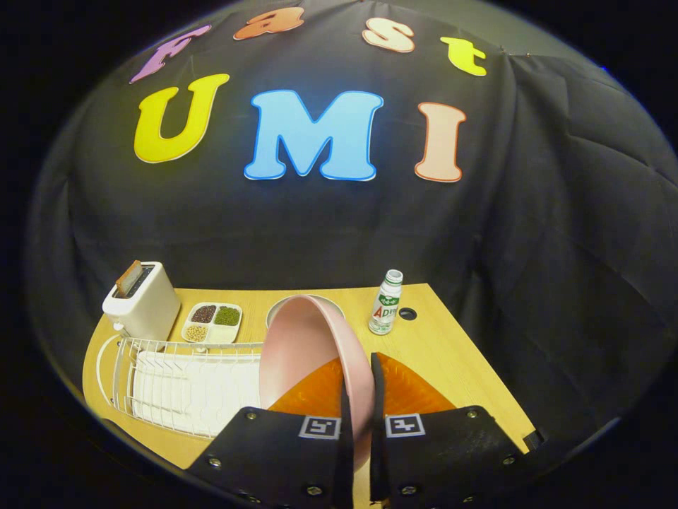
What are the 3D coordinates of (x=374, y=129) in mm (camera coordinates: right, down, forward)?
(80, -365, 499)

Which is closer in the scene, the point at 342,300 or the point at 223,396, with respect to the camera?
the point at 223,396

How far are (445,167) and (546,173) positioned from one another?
358 millimetres

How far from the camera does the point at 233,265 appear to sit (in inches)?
24.76

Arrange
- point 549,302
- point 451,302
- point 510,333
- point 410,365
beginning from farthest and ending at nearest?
point 451,302 > point 510,333 > point 549,302 > point 410,365

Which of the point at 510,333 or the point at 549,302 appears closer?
the point at 549,302

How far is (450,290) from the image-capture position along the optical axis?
0.83m

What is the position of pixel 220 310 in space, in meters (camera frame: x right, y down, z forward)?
(-0.317, 0.164, 0.540)

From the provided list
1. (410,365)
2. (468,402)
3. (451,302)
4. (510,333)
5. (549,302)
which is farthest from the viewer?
(451,302)

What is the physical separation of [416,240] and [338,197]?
28.1 centimetres

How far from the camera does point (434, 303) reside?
0.64 m

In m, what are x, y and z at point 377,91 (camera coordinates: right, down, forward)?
(0.082, -0.483, 0.445)

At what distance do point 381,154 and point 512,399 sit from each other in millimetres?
749

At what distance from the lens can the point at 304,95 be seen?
432mm

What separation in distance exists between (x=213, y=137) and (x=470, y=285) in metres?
1.04

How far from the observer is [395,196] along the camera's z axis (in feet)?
1.97

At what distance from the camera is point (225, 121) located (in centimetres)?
43.1

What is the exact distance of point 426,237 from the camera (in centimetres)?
67.9

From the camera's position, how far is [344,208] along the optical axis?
1.965ft

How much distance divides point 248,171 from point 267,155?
6.5 centimetres

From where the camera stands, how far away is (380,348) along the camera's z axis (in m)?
0.48

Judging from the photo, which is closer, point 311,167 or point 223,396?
point 223,396

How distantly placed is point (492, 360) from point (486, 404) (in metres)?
0.47
